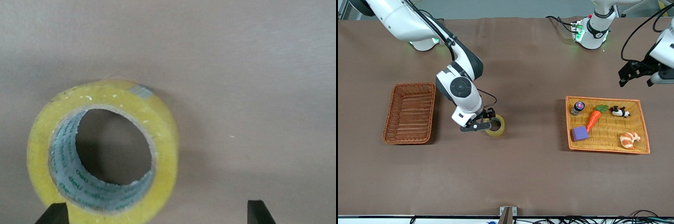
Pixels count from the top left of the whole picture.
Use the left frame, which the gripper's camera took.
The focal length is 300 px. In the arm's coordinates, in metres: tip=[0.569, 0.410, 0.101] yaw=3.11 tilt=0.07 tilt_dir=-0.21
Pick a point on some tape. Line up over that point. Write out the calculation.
Tape: at (104, 218)
Going straight down, the gripper lands at: (168, 171)
Gap right in the picture ≈ -0.048 m
Gap up in the picture ≈ -0.037 m
Picture right, in the arm's axes = (cos(yaw), sin(yaw)) = (cos(3.11), sin(3.11)) = (-1.000, 0.032)
Picture up, in the arm's axes = (-sin(yaw), cos(yaw)) = (-0.032, -1.000)
Move = gap right × picture right + gap up × picture up = -0.048 × (-1.000, 0.032) + (-0.037) × (-0.032, -1.000) = (0.049, 0.035) m
Target = tip + move = (0.569, 0.410) + (0.049, 0.035) = (0.618, 0.445) m
Length of the move = √(0.049² + 0.035²) = 0.060 m
Lined up before the move (within 0.02 m)? 0.060 ≥ 0.02, so no
